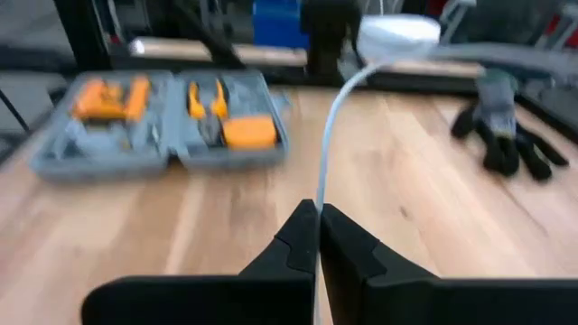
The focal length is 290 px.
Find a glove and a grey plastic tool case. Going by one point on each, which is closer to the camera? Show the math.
Glove: pixel (512, 143), depth ~ 37.8 cm
Grey plastic tool case: pixel (135, 162), depth ~ 27.8 cm
Comparison: 27.8 < 37.8
Closer: grey plastic tool case
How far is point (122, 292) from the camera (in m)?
0.034
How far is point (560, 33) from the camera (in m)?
1.725
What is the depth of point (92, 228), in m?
0.241
